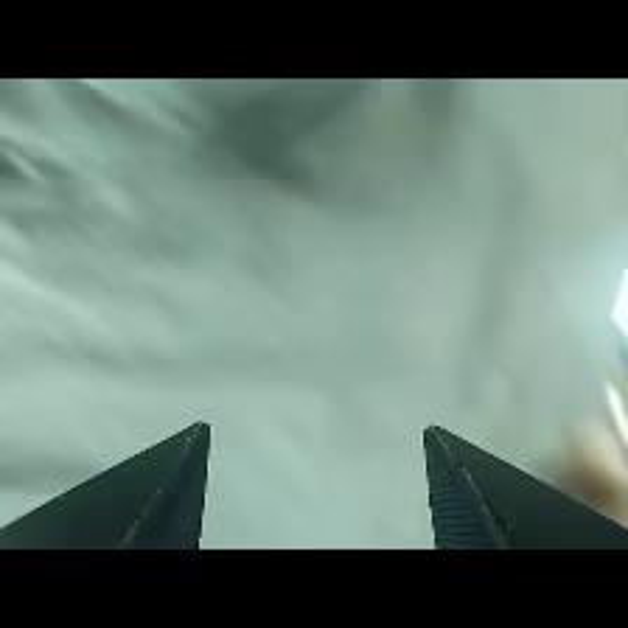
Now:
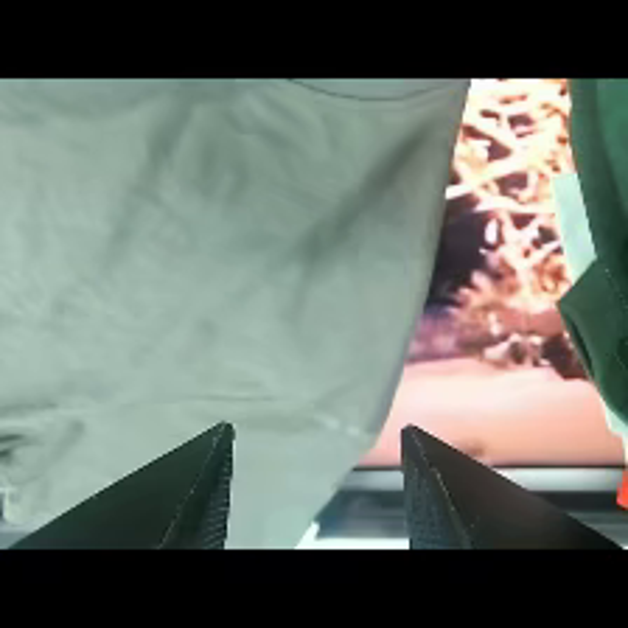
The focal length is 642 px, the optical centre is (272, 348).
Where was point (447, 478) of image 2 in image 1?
on the gripper
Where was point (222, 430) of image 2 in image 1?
on the gripper
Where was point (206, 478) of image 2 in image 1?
on the gripper
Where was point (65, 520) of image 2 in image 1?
on the gripper
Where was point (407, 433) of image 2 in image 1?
on the gripper
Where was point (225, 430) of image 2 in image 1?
on the gripper
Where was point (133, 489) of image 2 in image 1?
on the gripper
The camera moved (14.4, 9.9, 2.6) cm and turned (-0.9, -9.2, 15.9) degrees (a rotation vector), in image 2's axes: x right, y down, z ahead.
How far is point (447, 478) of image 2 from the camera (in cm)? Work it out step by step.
Match in image 1: it moves with the camera, so can't triangulate
Estimated depth: about 12.9 cm
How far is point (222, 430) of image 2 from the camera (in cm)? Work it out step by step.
Match in image 1: it moves with the camera, so can't triangulate
Estimated depth: about 15.9 cm
